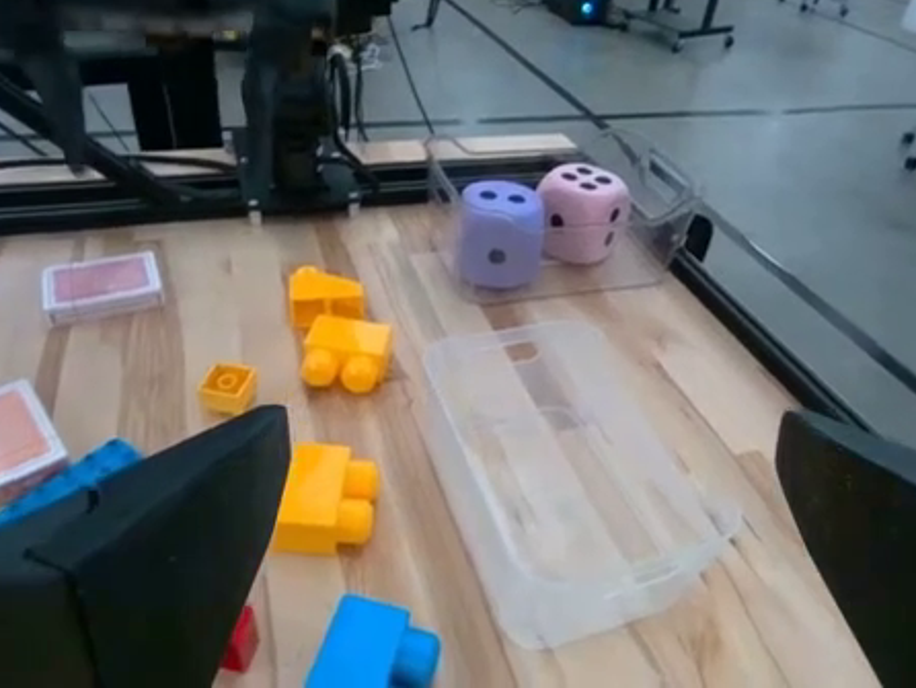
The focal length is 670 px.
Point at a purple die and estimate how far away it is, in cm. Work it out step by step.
Position in the image: (500, 235)
Opposite edges: (500, 181), (500, 288)
Size in pixels = 288 − 181 = 107 px
Actual size ≈ 10.4 cm
Distance from the camera = focal length × actual size ÷ size in pixels = 670 × 10.4 ÷ 107 = 65.1 cm
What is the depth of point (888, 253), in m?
2.731
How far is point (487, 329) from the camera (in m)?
0.615
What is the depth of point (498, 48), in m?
4.518
